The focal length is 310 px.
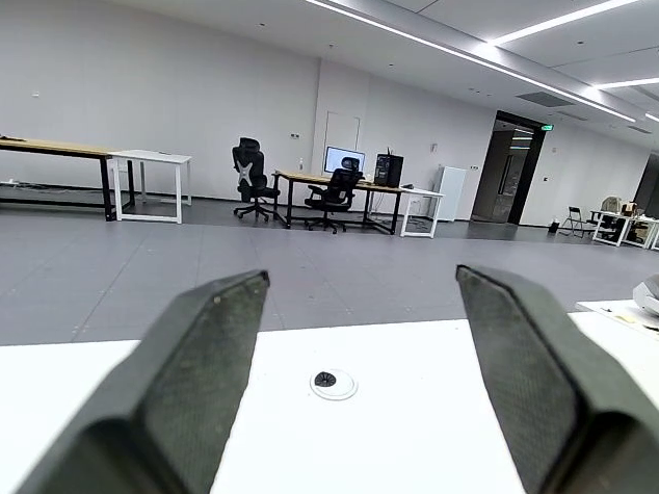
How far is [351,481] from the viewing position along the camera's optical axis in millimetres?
270

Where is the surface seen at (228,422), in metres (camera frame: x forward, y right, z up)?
(0.074, -0.024, -0.041)

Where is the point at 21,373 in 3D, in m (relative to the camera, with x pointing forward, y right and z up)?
(0.345, -0.330, -0.136)

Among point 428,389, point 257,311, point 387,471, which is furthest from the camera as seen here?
point 428,389

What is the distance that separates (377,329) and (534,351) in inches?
19.34

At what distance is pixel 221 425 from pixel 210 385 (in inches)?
0.47

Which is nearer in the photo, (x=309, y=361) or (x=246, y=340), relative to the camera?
(x=246, y=340)

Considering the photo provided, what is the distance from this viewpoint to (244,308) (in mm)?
85

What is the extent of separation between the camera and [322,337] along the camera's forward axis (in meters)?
0.486

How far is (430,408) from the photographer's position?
0.371 meters

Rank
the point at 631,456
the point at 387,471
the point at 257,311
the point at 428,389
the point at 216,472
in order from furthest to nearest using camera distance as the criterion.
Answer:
the point at 428,389, the point at 387,471, the point at 257,311, the point at 216,472, the point at 631,456

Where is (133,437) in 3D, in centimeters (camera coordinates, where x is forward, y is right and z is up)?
(4.8, -3.0, -2.9)

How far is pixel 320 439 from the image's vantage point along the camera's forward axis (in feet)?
1.018

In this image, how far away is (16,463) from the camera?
25.5 cm

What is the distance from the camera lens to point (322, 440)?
0.309 m

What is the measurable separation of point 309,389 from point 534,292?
358 mm

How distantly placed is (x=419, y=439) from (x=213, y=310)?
34.2 centimetres

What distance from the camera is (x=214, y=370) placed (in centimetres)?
6.8

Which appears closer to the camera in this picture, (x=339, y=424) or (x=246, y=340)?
(x=246, y=340)

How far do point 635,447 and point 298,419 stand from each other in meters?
0.340

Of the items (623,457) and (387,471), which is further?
(387,471)

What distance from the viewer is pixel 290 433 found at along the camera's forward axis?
31.4 centimetres

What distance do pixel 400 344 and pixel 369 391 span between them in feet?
0.420
